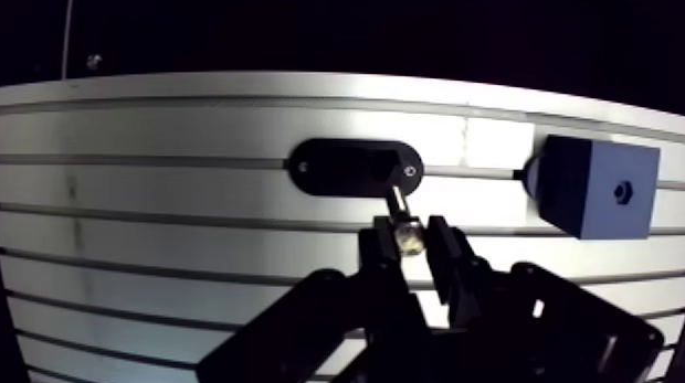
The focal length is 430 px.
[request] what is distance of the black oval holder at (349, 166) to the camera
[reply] 31.8 centimeters
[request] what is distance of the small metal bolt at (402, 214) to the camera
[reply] 18.6 centimeters
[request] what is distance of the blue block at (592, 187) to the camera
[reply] 27.1 centimeters
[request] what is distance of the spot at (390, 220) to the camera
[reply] 17.6 centimeters
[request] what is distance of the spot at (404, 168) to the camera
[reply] 32.4 centimeters
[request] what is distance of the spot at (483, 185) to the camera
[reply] 34.0 centimeters
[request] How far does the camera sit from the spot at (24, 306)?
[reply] 35.5 centimeters
